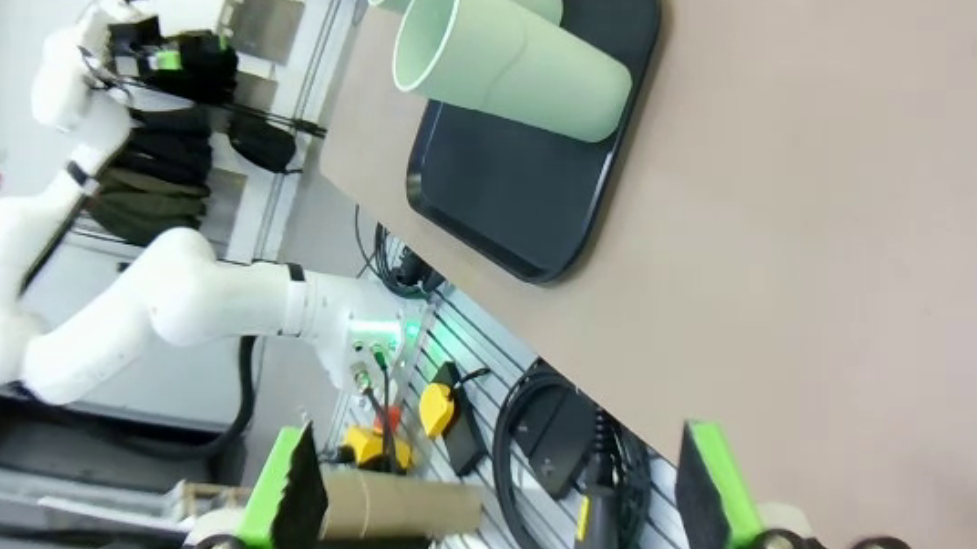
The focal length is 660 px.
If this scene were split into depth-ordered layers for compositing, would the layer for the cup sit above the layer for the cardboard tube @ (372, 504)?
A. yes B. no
A
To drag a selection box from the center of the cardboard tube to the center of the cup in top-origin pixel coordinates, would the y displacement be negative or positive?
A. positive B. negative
B
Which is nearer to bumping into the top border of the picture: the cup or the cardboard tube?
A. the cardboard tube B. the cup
B
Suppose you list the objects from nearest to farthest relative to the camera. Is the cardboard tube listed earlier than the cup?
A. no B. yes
A
